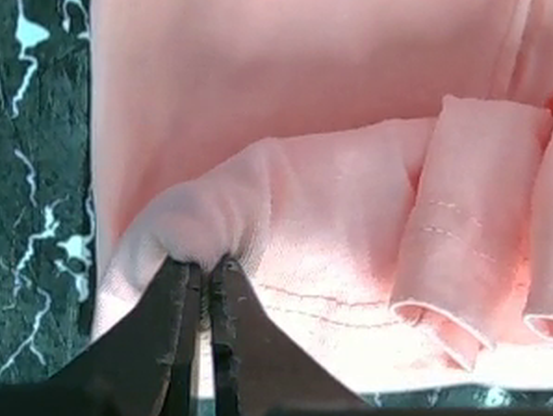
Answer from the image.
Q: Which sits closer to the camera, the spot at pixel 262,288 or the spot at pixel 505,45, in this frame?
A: spot at pixel 262,288
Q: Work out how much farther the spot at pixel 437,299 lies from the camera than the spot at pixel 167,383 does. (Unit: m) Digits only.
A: 0.069
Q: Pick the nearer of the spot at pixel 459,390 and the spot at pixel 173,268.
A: spot at pixel 173,268
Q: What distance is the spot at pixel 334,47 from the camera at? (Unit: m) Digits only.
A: 0.185
